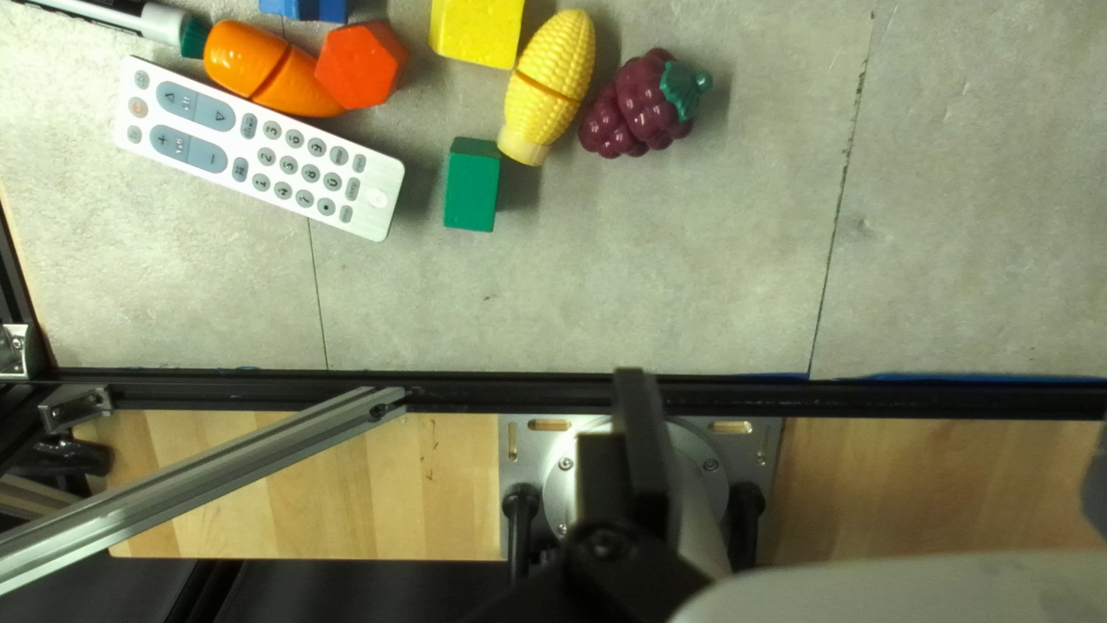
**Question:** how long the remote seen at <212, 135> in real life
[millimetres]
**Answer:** Best guess, 149 millimetres.

